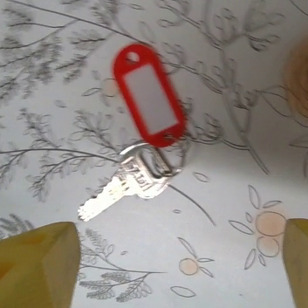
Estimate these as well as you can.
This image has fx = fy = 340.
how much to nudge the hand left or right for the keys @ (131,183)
2.2 centimetres to the left
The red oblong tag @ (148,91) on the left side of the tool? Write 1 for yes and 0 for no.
1
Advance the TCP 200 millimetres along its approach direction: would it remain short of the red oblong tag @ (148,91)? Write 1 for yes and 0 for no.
0
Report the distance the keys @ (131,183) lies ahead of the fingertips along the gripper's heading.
6.0 centimetres
